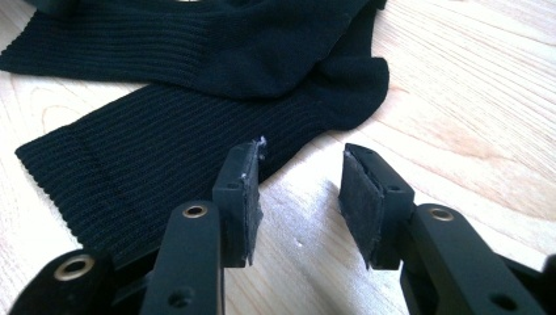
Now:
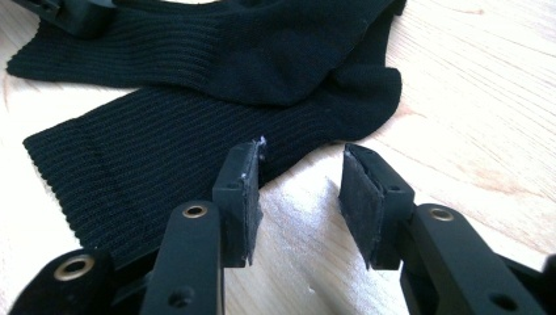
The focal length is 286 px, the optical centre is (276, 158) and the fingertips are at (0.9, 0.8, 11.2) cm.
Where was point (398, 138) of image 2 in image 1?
[383, 113]
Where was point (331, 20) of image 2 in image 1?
[315, 16]
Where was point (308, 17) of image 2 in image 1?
[293, 14]
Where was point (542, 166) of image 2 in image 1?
[515, 134]
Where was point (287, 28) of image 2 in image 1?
[274, 26]
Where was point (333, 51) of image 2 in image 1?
[319, 45]
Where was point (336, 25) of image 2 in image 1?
[320, 20]
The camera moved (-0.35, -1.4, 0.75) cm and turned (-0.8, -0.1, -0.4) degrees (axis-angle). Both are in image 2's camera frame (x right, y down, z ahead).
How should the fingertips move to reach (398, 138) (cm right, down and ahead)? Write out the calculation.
In image 1: (383, 113)
Lens distortion: small
Corrected for the turn = (383, 113) rotated by (0.8, 0.1, 0.4) degrees = (384, 110)
Shift in y = 110 − 138 = -28 px
Pixels from centre = 110 − 158 = -48 px
Depth = (focal length × move down − pixels from centre × move ahead) / shift = (286 × (-1.4) − (-48) × 0.75) / (-28) = (-400.4 − (-36)) / (-28) = -364.4 / (-28) = 13.0 cm
Right of the camera = (x − centre x) × depth / focal length = (398 − 276) × 13.0 / 286 = 5.5 cm
Down from the camera = (y − centre y) × depth / focal length = (138 − 158) × 13.0 / 286 = -0.9 cm
From the fingertips = (right, down, depth) − fingertips = (5.5, -0.9, 13.0) − (0.9, 0.8, 11.2) = (4.6, -1.7, 1.8) cm
Would the fingertips close on that exact spot? no
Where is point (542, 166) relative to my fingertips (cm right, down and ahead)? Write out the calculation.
In image 1: (515, 134)
Lens distortion: small
Corrected for the turn = (515, 134) rotated by (0.8, 0.1, 0.4) degrees = (516, 132)
Shift in y = 132 − 166 = -34 px
Pixels from centre = 132 − 158 = -26 px
Depth = (focal length × move down − pixels from centre × move ahead) / shift = (286 × (-1.4) − (-26) × 0.75) / (-34) = (-400.4 − (-19.5)) / (-34) = -380.9 / (-34) = 11.2 cm
Right of the camera = (x − centre x) × depth / focal length = (542 − 276) × 11.2 / 286 = 10.4 cm
Down from the camera = (y − centre y) × depth / focal length = (166 − 158) × 11.2 / 286 = 0.3 cm
From the fingertips = (right, down, depth) − fingertips = (10.4, 0.3, 11.2) − (0.9, 0.8, 11.2) = (9.5, -0.5, 0.0) cm
Would the fingertips close on that exact spot? no
